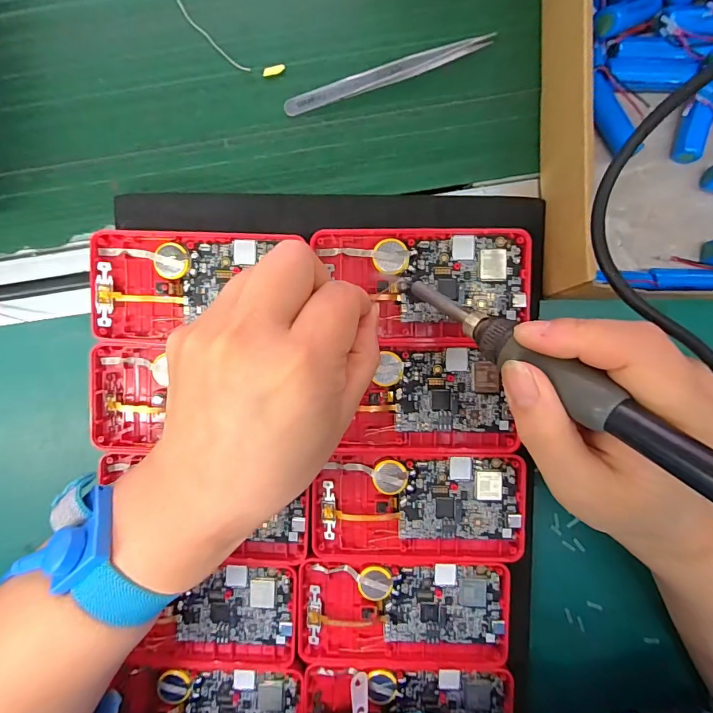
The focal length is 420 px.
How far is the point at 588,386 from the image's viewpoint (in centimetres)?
14.9

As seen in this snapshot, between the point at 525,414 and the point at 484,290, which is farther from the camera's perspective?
the point at 484,290

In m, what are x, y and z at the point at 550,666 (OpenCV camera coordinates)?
(0.121, 0.194, 0.265)

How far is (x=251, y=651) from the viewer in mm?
253

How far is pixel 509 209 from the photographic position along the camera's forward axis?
0.245m

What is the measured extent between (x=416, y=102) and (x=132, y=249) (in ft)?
0.622

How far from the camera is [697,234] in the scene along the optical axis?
25.1 centimetres

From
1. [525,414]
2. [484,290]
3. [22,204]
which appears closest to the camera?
[525,414]

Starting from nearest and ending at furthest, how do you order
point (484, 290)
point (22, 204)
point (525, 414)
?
1. point (525, 414)
2. point (484, 290)
3. point (22, 204)

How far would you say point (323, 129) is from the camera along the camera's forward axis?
0.257 meters

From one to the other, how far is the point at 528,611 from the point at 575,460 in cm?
16.1

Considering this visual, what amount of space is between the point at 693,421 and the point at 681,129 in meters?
0.199

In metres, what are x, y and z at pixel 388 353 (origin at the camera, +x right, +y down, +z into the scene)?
(0.018, -0.001, 0.235)

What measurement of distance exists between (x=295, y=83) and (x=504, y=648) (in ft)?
1.169

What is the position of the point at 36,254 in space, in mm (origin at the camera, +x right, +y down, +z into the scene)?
(-201, -64, 266)

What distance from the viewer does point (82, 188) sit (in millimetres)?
263

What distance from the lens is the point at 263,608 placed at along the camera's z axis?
25.0cm

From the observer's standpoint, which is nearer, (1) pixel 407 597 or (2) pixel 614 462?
(2) pixel 614 462

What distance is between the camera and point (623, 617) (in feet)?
0.868

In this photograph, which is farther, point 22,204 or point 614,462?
point 22,204

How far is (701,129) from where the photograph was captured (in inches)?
9.39

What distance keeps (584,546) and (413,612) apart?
11.3 cm

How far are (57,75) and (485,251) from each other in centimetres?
28.6
